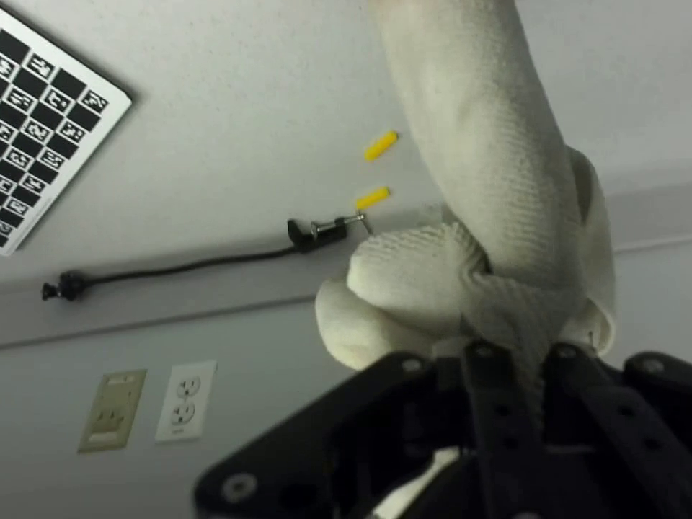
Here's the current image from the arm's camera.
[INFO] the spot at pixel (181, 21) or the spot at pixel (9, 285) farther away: the spot at pixel (9, 285)
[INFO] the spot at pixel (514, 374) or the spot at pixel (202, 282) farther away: the spot at pixel (202, 282)
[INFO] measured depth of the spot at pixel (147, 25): 59.3 cm
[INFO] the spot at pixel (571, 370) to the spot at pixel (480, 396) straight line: 2.9 cm
